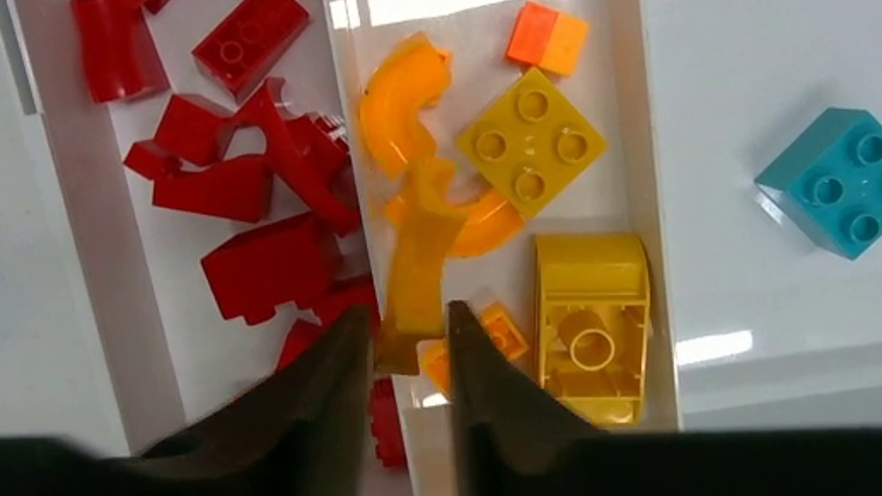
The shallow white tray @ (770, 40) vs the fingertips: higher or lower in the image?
The shallow white tray @ (770, 40) is higher in the image.
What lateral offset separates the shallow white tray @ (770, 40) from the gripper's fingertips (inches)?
Best guess: 4.2 inches to the right.
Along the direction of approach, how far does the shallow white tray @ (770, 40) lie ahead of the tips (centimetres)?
Around 9.2 centimetres forward.
